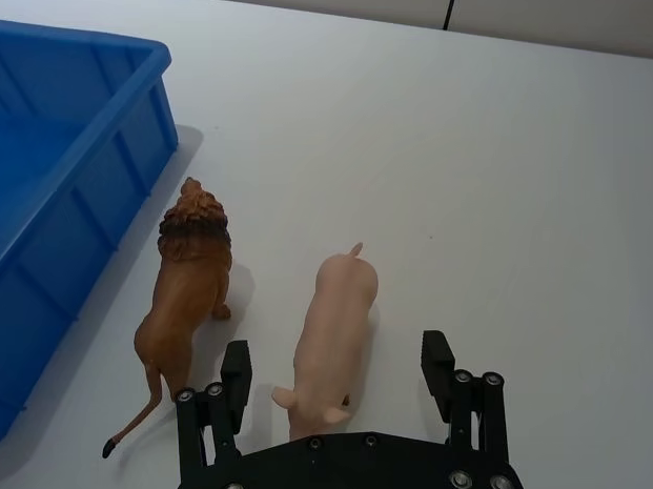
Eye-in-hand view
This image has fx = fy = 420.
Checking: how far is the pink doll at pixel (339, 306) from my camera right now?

Approximately 7.1 in.

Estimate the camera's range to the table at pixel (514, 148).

The table at pixel (514, 148) sits about 12.8 in away.

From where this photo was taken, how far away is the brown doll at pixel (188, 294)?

7.0 in.

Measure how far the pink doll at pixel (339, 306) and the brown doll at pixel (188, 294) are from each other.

Just about 2.6 in.

